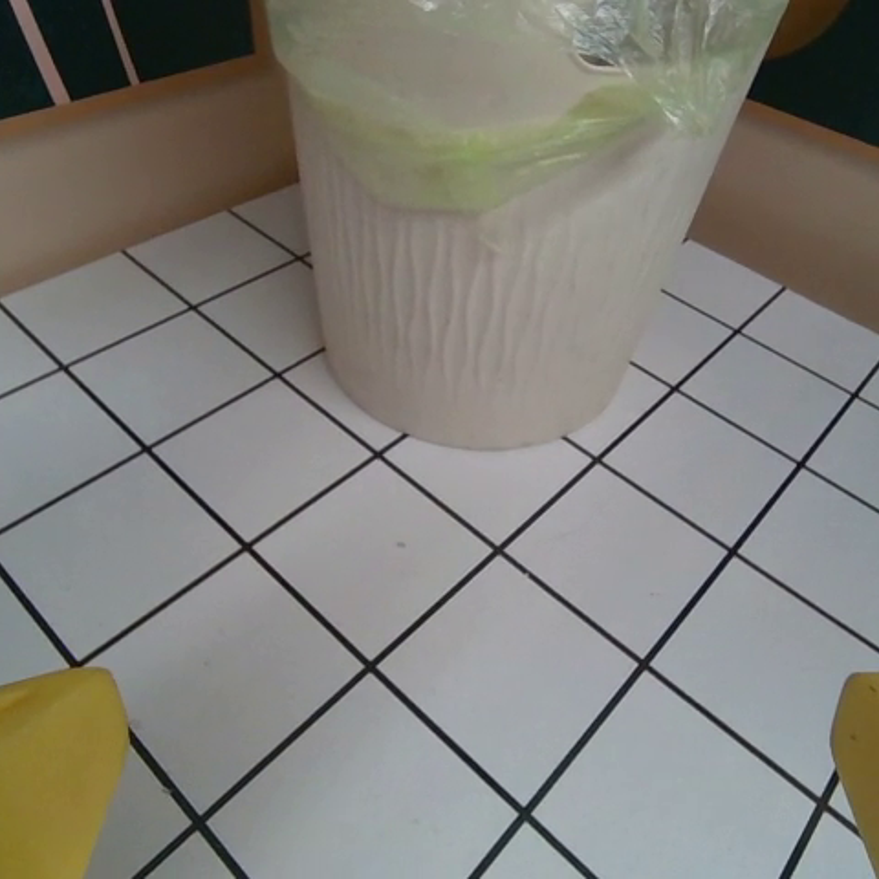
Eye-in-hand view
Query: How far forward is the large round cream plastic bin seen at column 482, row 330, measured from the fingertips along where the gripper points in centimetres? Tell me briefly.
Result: Around 30.2 cm forward.
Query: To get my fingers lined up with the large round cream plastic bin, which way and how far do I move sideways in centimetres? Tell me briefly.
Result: 0.4 cm right.
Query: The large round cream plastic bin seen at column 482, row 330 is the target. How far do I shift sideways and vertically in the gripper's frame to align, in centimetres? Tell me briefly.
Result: Go 0.4 cm right and 4.5 cm down.
